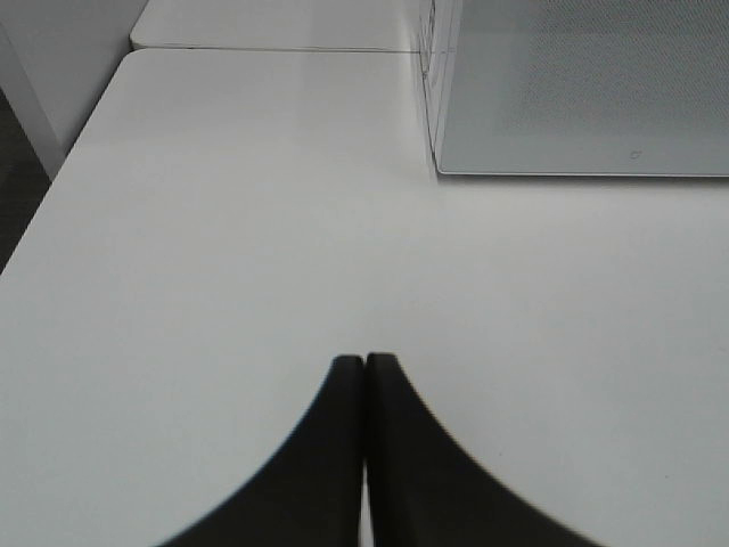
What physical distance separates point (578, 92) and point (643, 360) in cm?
21.7

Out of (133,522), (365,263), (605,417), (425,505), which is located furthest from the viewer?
(365,263)

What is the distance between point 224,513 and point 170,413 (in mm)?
342

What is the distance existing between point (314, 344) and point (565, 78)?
0.289 metres

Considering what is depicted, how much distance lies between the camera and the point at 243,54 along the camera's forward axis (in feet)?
2.322

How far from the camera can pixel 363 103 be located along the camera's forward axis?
2.091 ft

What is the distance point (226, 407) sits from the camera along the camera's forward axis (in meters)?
0.381

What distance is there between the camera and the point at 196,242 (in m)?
0.487

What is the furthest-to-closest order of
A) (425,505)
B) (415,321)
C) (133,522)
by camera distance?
1. (415,321)
2. (133,522)
3. (425,505)

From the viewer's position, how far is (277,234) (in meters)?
0.495

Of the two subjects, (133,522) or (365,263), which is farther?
(365,263)

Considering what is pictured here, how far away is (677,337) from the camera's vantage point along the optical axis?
0.425 m

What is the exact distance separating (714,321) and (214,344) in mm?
380

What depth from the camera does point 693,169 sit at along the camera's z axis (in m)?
0.522

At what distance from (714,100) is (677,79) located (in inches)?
1.71

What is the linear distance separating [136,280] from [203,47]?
15.16 inches

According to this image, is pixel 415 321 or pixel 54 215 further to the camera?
pixel 54 215

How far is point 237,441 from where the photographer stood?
1.195 ft

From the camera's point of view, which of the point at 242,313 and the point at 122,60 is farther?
the point at 122,60

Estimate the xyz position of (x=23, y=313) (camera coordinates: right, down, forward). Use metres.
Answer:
(-0.259, 0.050, 0.433)

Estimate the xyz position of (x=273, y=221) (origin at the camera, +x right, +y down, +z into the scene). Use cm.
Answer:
(-8.0, -2.5, 50.6)

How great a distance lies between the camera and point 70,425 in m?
0.371

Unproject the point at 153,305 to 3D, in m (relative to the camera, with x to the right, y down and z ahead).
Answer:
(-0.163, 0.044, 0.439)
